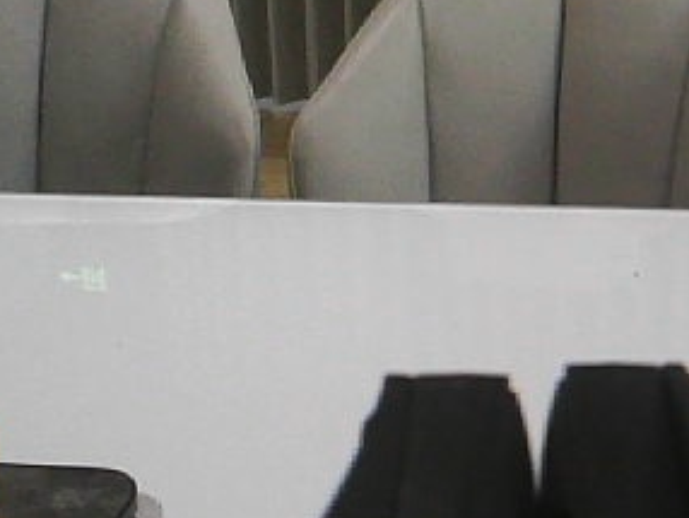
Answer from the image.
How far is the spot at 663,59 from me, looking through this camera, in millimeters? Roughly 1112 mm
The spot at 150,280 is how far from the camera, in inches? Roughly 31.2 in
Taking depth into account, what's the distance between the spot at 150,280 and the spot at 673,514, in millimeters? Roughly 715 mm
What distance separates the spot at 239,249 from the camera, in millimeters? Roughly 838 mm
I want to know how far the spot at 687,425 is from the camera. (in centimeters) Roughly 10.1 cm
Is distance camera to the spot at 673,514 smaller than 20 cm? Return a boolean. True
